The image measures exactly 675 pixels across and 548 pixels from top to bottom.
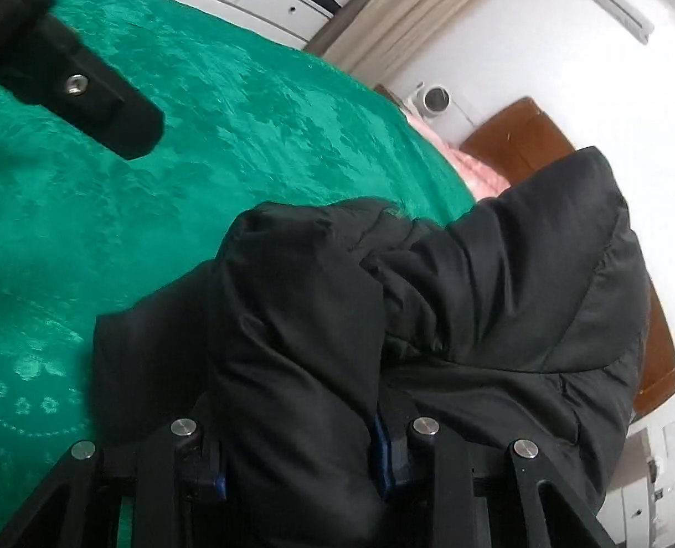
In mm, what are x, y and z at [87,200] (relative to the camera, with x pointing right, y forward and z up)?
(-154, 169, 47)

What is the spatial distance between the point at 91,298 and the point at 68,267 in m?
0.02

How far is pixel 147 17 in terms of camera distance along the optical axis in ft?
1.08

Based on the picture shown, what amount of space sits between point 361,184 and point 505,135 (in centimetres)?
153.2

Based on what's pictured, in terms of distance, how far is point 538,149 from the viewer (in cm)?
148.6

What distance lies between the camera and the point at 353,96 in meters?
0.78

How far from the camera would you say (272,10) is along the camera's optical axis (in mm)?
1496

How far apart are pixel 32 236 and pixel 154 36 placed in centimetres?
35.0

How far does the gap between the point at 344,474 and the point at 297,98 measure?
1.803 ft

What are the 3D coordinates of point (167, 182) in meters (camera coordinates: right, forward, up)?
(-0.124, 0.225, 0.068)

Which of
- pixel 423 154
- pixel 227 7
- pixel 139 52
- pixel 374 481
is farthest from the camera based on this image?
pixel 227 7

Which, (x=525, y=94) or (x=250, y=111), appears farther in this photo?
(x=525, y=94)

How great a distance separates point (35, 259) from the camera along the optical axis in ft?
0.42

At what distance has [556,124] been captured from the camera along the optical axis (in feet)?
4.72

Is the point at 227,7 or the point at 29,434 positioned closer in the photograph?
the point at 29,434

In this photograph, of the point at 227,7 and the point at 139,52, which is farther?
the point at 227,7

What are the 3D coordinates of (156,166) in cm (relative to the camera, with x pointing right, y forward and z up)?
(-13.5, 22.5, 8.2)

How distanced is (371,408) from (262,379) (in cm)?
2.7

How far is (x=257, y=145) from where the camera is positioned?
1.121 feet

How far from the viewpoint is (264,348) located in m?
0.08

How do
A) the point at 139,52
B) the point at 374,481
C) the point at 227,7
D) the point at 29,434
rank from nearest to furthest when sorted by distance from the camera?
the point at 374,481, the point at 29,434, the point at 139,52, the point at 227,7

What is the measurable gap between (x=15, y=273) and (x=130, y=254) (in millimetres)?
74

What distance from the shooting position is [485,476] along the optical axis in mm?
59
